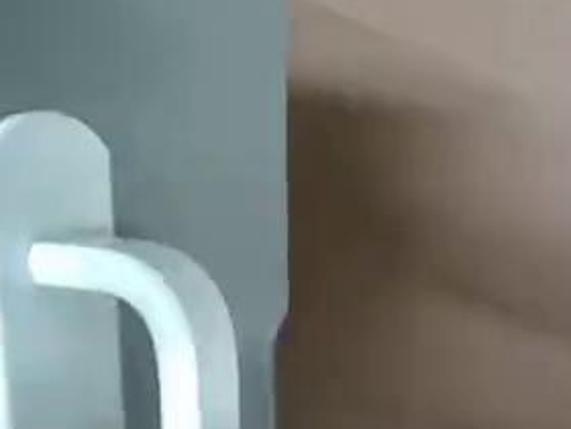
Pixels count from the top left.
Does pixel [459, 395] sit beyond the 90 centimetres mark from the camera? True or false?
false
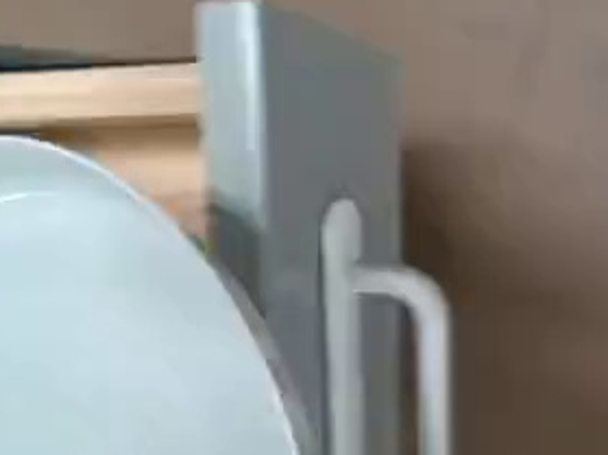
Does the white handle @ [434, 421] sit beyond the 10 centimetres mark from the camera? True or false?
true
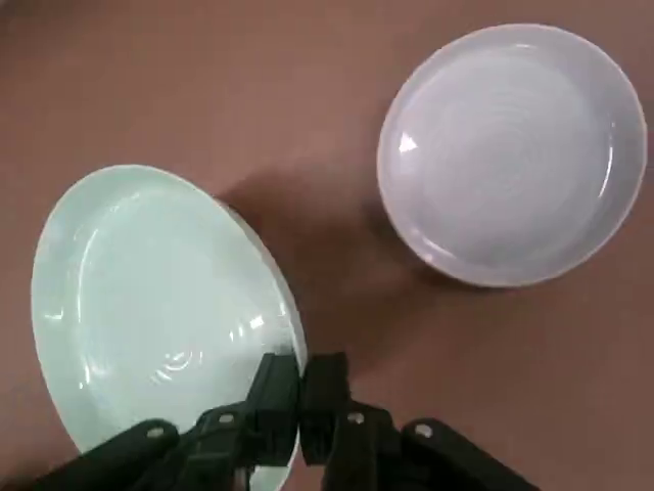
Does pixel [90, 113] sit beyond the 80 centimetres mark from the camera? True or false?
false
